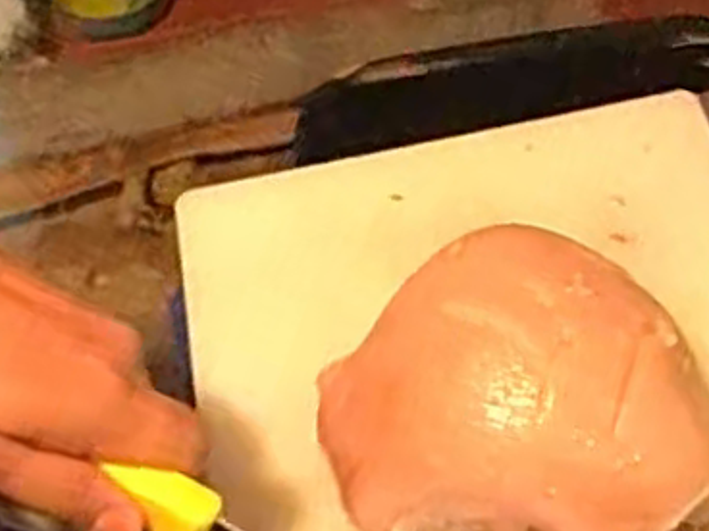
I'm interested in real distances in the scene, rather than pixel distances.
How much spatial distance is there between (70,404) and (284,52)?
43.95 inches

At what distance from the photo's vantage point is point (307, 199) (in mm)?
641

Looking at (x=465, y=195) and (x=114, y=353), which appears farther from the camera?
(x=465, y=195)

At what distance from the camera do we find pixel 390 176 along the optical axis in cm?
64.3

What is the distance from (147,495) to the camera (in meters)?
0.448

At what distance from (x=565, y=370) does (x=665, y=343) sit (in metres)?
0.052

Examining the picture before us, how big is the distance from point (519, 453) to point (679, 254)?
169mm

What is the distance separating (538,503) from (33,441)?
0.195 meters

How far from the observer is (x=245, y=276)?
24.31 inches

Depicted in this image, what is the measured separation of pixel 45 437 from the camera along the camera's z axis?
0.427 m

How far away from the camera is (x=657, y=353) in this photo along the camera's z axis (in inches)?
19.37

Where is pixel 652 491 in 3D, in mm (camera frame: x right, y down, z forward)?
(121, 91, 474)

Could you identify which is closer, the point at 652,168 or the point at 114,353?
the point at 114,353

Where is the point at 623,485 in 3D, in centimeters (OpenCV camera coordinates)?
(10.9, 8.8, 47.4)

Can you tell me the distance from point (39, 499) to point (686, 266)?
32.6cm

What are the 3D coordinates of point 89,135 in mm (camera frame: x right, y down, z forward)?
(-335, -170, 1541)

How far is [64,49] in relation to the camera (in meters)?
1.439

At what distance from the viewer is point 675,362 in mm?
498

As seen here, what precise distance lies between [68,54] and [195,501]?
1092mm

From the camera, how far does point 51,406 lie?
425 mm
